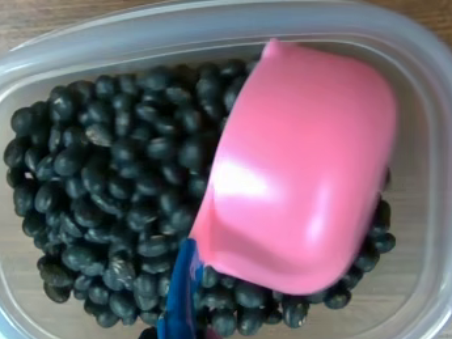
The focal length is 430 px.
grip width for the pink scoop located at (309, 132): 0.044 m.
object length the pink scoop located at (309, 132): 0.066 m.
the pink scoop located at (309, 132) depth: 0.109 m.
